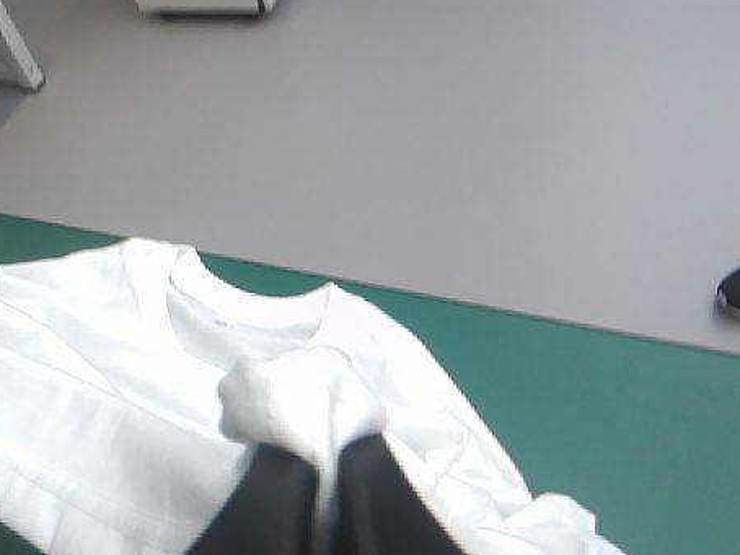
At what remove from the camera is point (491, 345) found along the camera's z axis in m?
0.563

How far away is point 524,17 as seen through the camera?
2.016 metres

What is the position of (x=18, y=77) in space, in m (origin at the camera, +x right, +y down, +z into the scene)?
(-0.993, -0.568, 2.223)

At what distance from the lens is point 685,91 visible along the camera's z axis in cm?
175.9

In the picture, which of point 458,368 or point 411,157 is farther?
point 411,157

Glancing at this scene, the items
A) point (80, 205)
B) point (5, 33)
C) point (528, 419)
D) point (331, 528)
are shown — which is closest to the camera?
point (331, 528)

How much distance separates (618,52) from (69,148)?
4.386 feet

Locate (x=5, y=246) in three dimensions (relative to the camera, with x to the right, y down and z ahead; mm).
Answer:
(-326, -28, 704)

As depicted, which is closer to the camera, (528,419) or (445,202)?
(528,419)

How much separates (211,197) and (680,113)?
3.319 ft

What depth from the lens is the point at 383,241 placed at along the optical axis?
162.6cm

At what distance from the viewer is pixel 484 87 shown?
1874 millimetres

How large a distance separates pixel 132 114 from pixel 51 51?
18.61 inches

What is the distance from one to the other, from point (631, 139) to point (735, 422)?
1286 mm

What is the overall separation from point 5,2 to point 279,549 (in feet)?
9.332

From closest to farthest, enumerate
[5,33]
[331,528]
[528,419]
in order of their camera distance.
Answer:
[331,528] < [528,419] < [5,33]

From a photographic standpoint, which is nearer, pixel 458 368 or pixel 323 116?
pixel 458 368

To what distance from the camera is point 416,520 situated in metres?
0.091

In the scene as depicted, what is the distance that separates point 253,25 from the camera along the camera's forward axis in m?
2.198

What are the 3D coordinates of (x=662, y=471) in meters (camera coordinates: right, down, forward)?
(0.171, 0.114, 0.491)

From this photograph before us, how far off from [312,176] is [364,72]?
369mm

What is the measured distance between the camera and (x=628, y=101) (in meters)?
1.765

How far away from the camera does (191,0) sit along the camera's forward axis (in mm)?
2241
